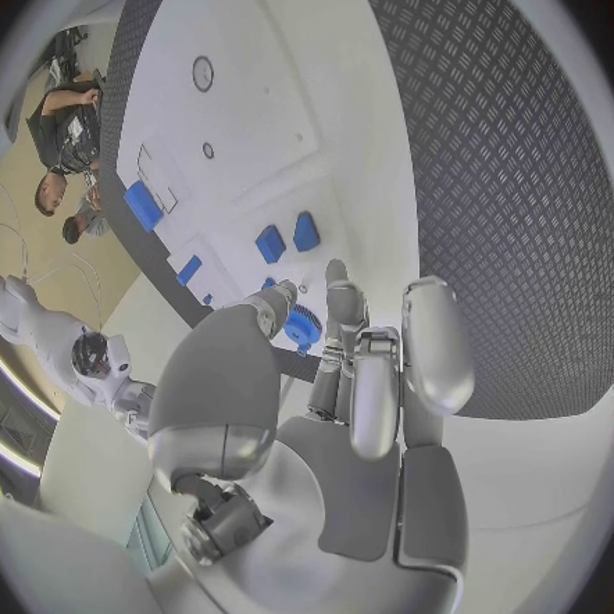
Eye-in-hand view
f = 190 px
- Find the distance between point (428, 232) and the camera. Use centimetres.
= 11.3
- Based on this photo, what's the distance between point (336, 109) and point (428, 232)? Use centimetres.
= 8.8
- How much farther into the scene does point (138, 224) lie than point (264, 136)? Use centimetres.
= 18.2
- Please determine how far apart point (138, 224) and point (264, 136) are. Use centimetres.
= 38.0
